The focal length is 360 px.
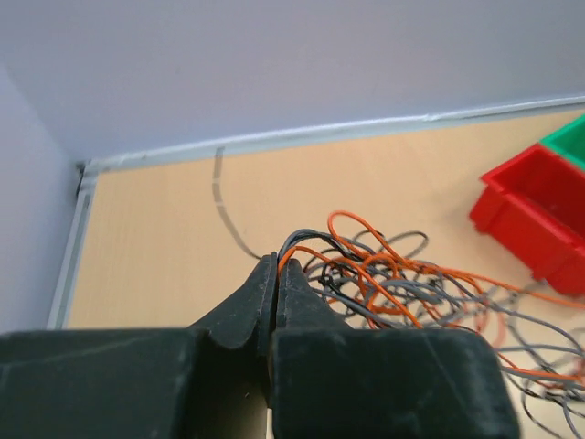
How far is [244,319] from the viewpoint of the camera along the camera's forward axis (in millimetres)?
83

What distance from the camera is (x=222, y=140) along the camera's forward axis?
60.8cm

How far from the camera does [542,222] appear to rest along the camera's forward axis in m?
0.396

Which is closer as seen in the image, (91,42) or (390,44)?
(91,42)

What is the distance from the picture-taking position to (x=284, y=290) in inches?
4.08

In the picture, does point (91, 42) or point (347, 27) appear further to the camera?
point (347, 27)

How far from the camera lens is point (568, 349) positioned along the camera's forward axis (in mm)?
387

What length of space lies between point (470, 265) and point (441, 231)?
0.059 meters

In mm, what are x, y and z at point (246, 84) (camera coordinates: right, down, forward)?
(-74, -211, 538)

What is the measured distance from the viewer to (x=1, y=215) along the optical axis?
0.404 meters

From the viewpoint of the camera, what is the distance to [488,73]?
0.598 meters

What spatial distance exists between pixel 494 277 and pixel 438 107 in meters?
0.340

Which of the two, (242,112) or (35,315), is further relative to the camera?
(242,112)

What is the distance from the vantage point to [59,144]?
556 mm

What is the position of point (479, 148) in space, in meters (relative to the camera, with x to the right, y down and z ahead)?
(0.303, -0.125, 0.585)

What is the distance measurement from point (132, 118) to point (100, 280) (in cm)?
25.4

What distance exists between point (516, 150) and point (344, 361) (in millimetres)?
670

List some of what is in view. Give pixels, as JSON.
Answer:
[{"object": "cables", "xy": [384, 274]}]
